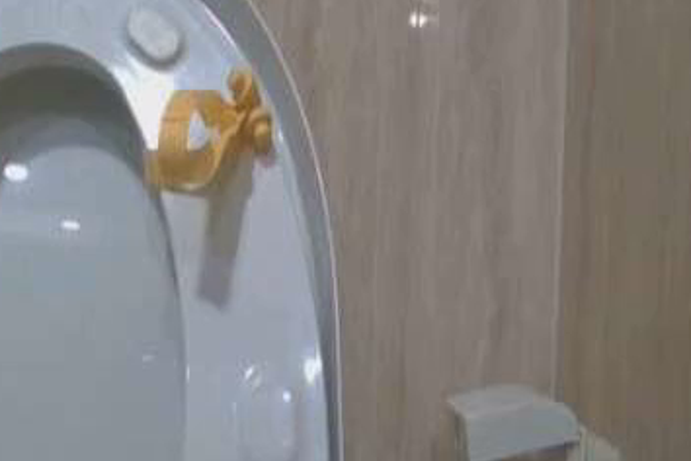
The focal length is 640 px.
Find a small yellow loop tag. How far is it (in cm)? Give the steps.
Pixel: (241, 124)
Opposite edges: (148, 158), (261, 107)
Apparent size = √((261 - 148)² + (158 - 107)²) = 124 px
Real size ≈ 6.9 cm
Distance = focal length × real size / apparent size = 640 × 6.9 / 124 = 35.6 cm
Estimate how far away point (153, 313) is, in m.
0.412
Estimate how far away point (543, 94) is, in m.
0.730
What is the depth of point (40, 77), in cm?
40.6
